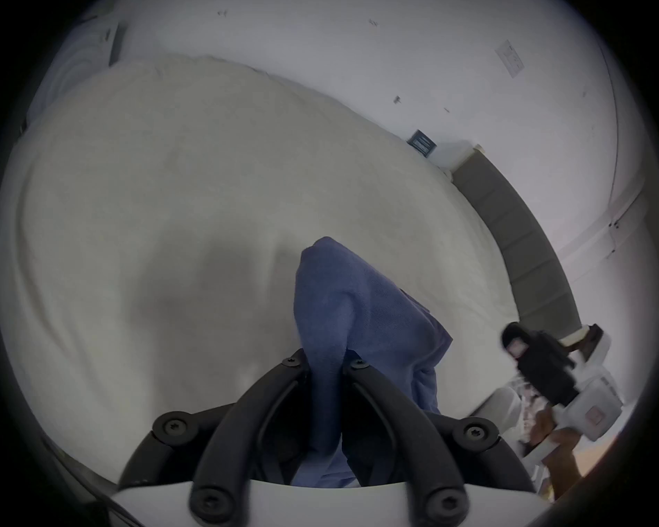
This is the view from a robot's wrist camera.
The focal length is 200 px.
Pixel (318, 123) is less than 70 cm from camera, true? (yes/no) Yes.
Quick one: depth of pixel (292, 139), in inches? Roughly 12.1 in.
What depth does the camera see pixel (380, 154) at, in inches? Roughly 19.9 in.
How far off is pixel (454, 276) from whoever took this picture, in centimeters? Roughly 38.1 cm.
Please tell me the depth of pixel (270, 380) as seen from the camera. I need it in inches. Roughly 2.8 in.
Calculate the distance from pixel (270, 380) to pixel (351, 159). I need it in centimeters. Roughly 41.8 cm.
